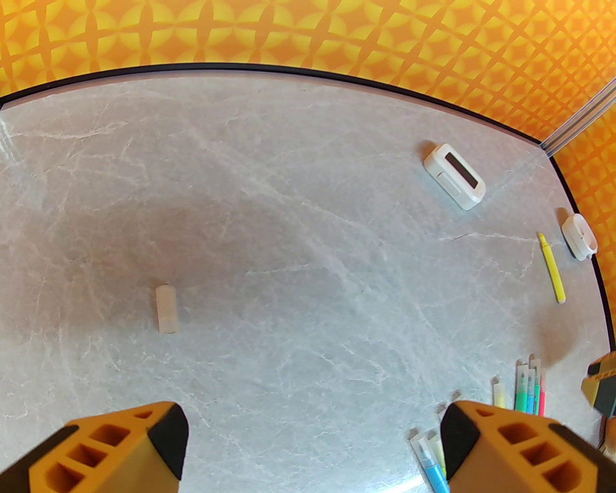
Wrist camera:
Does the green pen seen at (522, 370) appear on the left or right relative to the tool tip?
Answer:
For alignment with the green pen seen at (522, 370), the direction of travel is right.
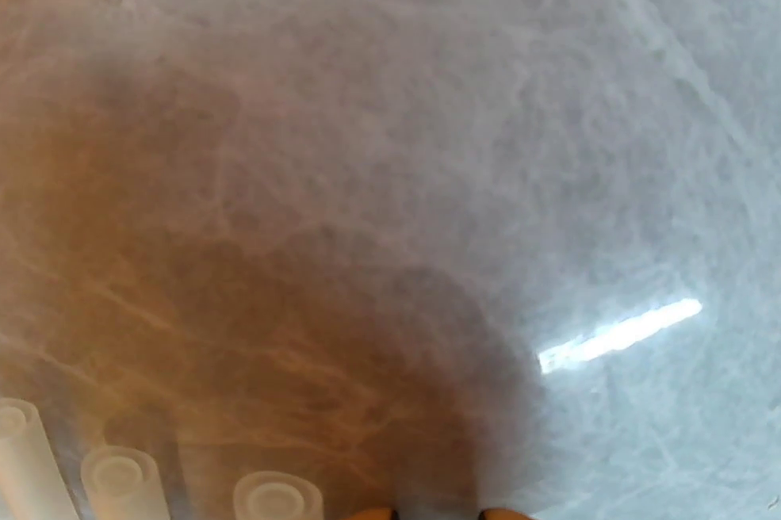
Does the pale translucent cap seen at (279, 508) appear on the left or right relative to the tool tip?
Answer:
For alignment with the pale translucent cap seen at (279, 508), the direction of travel is left.
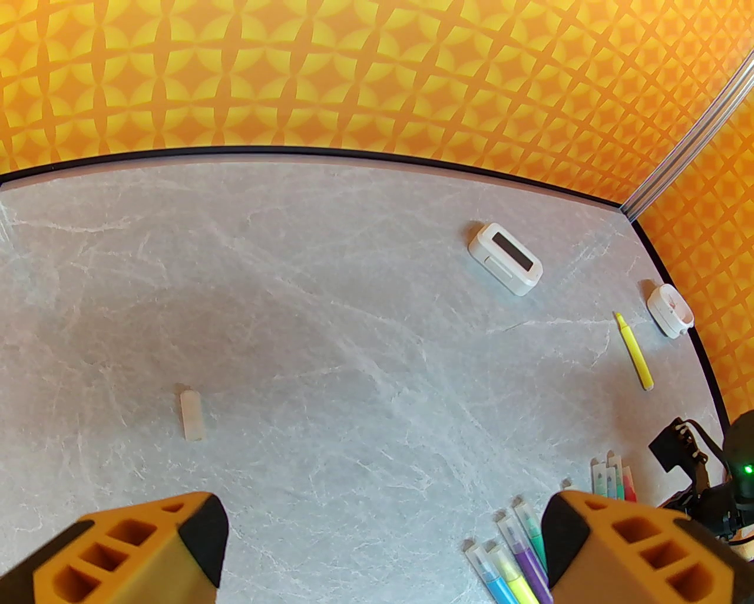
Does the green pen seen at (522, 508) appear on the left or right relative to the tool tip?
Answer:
For alignment with the green pen seen at (522, 508), the direction of travel is right.
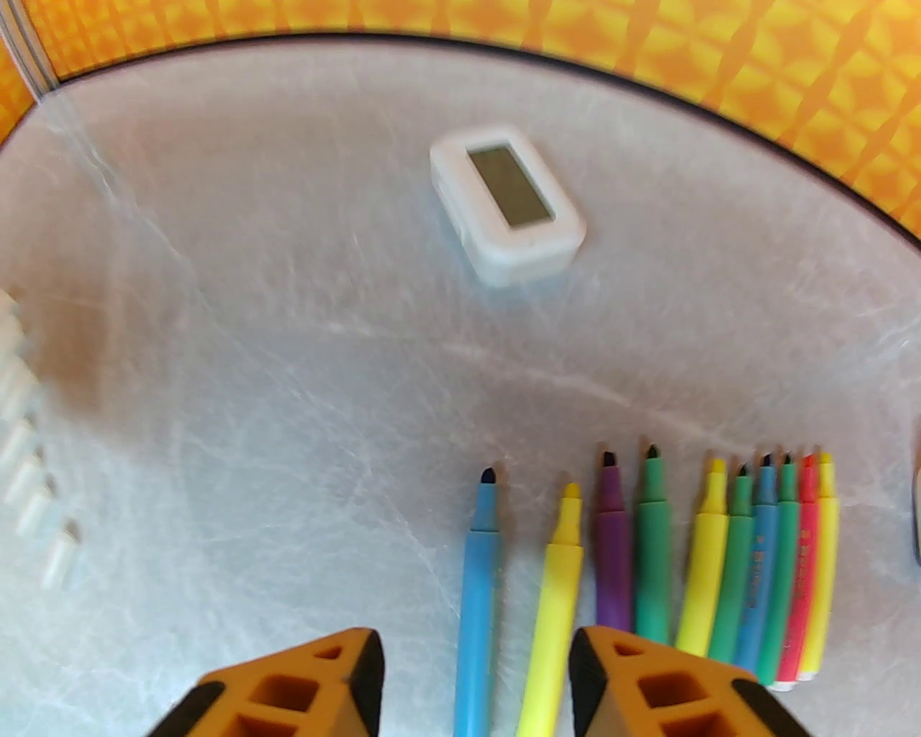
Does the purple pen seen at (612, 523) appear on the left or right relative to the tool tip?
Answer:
For alignment with the purple pen seen at (612, 523), the direction of travel is right.
